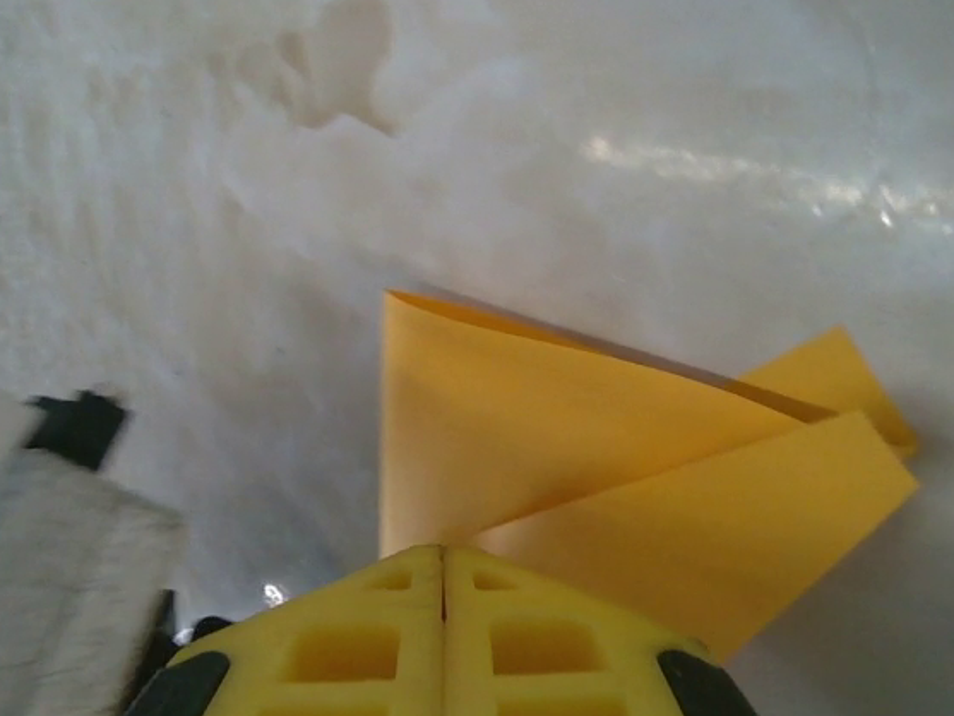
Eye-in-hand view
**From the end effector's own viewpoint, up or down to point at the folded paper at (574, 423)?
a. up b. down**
a

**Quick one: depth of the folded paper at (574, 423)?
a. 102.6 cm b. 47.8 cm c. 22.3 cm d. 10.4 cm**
d

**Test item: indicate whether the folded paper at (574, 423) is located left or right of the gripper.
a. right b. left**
a

